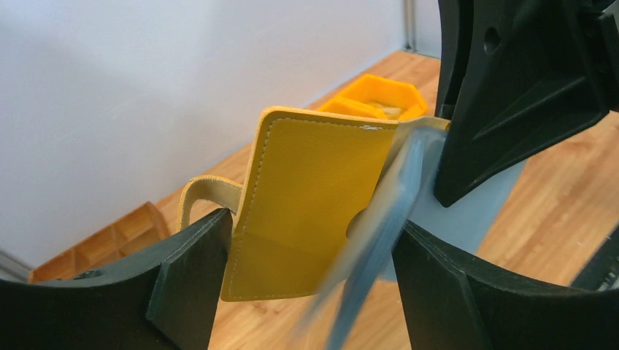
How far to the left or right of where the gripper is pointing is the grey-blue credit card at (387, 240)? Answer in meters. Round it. right by 0.03 meters
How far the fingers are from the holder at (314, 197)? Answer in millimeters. 26 millimeters
